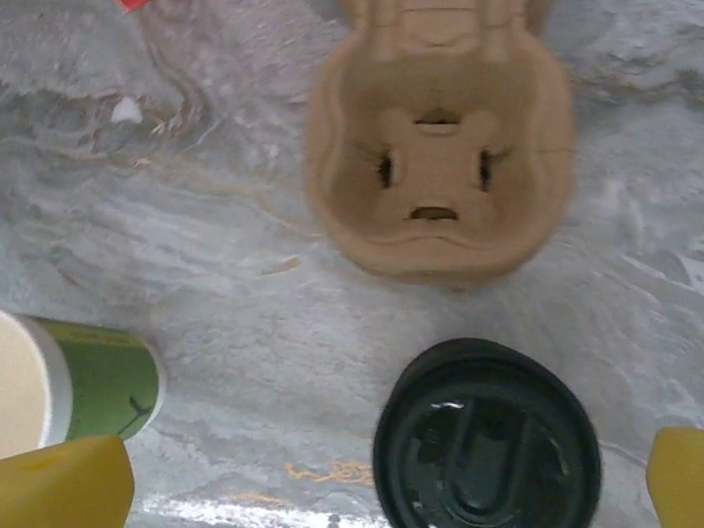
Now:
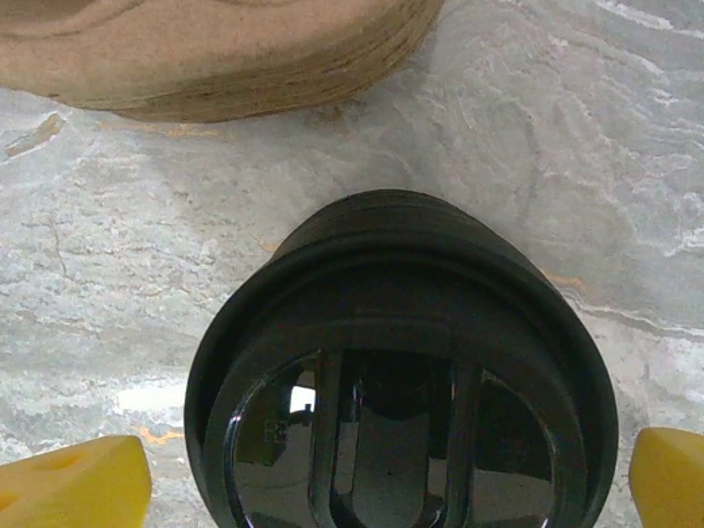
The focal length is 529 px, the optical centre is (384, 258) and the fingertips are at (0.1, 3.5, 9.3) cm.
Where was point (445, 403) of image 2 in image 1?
[518, 436]
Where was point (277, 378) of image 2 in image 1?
[441, 408]
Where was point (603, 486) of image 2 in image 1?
[591, 509]
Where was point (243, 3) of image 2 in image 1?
[464, 246]
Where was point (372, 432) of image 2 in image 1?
[479, 445]
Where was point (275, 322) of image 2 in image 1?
[445, 383]
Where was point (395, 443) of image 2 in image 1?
[489, 452]
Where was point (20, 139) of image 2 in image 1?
[272, 266]
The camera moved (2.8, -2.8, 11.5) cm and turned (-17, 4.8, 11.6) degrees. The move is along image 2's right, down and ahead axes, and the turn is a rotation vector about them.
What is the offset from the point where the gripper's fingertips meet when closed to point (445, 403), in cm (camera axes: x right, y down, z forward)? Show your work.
Match in image 1: (518, 436)
Lens distortion: small
Corrected for the turn = (518, 436) rotated by (17, -4.8, -11.6) degrees = (482, 248)
Parallax in y = 248 − 403 = -155 px
Pixels from centre = 248 − 258 = -10 px
Depth = (focal length × move down − pixels from centre × move ahead) ÷ parallax = (529 × (-2.8) − (-10) × 11.5) ÷ (-155) = (-1481.2 − (-115)) ÷ (-155) = -1366.2 ÷ (-155) = 8.8 cm
Right of the camera = (x − centre x) × depth ÷ focal length = (445 − 384) × 8.8 ÷ 529 = 1.0 cm
Down from the camera = (y − centre y) × depth ÷ focal length = (403 − 258) × 8.8 ÷ 529 = 2.4 cm
Offset = (right, down, depth) − fingertips = (1.0, 2.4, 8.8) − (0.1, 3.5, 9.3) = (0.9, -1.1, -0.5) cm
Would closing now pinch that exact spot? maybe
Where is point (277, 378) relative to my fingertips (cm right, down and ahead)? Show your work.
Match in image 1: (441, 408)
Lens distortion: small
Corrected for the turn = (441, 408) rotated by (17, -4.8, -11.6) degrees = (407, 238)
Parallax in y = 238 − 378 = -140 px
Pixels from centre = 238 − 258 = -20 px
Depth = (focal length × move down − pixels from centre × move ahead) ÷ parallax = (529 × (-2.8) − (-20) × 11.5) ÷ (-140) = (-1481.2 − (-230)) ÷ (-140) = -1251.2 ÷ (-140) = 8.9 cm
Right of the camera = (x − centre x) × depth ÷ focal length = (277 − 384) × 8.9 ÷ 529 = -1.8 cm
Down from the camera = (y − centre y) × depth ÷ focal length = (378 − 258) × 8.9 ÷ 529 = 2.0 cm
Offset = (right, down, depth) − fingertips = (-1.8, 2.0, 8.9) − (0.1, 3.5, 9.3) = (-1.9, -1.5, -0.4) cm
Would closing now pinch that exact spot? maybe
